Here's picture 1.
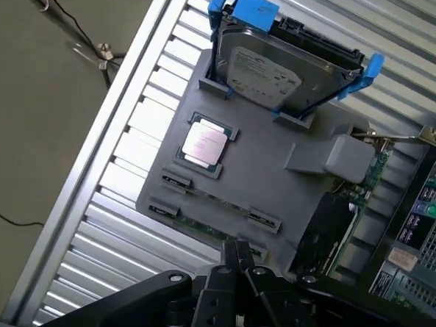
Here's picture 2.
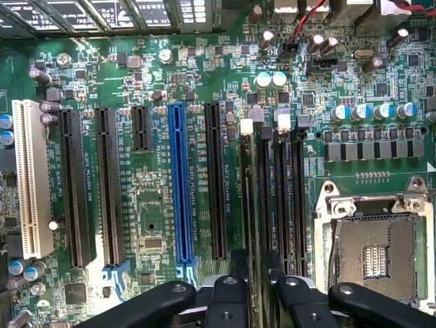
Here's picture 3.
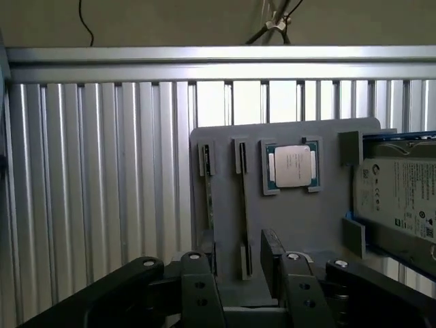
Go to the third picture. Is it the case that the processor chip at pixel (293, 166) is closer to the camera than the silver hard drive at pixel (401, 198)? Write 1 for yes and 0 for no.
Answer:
0
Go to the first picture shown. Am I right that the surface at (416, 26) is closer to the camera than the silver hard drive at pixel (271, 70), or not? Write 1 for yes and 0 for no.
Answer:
0
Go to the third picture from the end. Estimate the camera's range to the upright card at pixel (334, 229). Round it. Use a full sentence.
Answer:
The camera is separated from the upright card at pixel (334, 229) by 0.28 meters.
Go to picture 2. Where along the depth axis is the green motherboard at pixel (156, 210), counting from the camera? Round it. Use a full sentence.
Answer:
The camera sees the green motherboard at pixel (156, 210) at a depth of 0.19 meters.
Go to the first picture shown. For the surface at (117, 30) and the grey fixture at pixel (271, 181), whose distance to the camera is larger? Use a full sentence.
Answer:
Of the pair the surface at (117, 30) and the grey fixture at pixel (271, 181), the one farther out is the surface at (117, 30).
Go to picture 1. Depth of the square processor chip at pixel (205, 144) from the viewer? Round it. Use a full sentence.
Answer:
From the lens, the square processor chip at pixel (205, 144) is about 0.33 meters away.
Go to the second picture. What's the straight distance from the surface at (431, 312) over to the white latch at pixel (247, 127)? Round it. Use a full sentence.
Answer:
The distance separating the surface at (431, 312) and the white latch at pixel (247, 127) is roughly 0.16 meters.
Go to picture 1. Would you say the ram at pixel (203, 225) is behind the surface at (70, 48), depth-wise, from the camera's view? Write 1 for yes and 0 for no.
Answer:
0
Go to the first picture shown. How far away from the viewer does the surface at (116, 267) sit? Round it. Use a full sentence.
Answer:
The depth of the surface at (116, 267) is 0.35 meters.
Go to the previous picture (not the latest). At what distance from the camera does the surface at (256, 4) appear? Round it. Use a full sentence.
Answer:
The z-distance from the camera to the surface at (256, 4) is 0.17 meters.
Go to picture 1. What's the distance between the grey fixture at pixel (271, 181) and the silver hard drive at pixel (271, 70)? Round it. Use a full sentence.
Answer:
The segment joining the grey fixture at pixel (271, 181) and the silver hard drive at pixel (271, 70) has a length of 0.15 meters.
